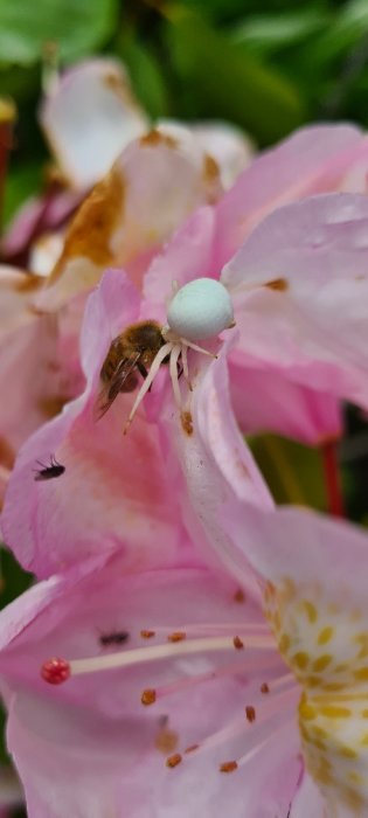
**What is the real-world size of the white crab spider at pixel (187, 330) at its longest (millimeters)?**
I'd guess 19 mm.

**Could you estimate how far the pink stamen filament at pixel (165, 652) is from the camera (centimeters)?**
The depth is 21 cm.

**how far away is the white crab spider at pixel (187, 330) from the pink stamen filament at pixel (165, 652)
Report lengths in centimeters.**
4 cm or so.

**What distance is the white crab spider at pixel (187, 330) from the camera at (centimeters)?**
It's roughly 19 cm from the lens.

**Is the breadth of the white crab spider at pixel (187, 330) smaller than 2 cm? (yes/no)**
Yes.

